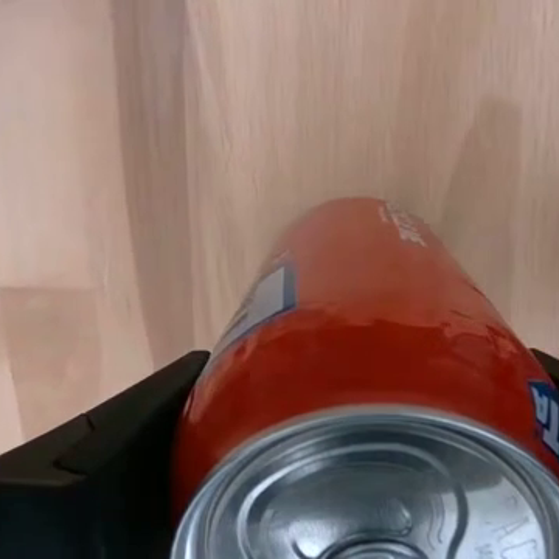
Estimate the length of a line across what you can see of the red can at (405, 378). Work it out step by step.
Actual size ≈ 5.4 cm
Edge pixels: (201, 378), (548, 378)
Size in the image = 548 - 201 = 347 px
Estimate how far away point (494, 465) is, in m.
0.07
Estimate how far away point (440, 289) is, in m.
0.09
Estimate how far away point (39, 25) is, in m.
0.20
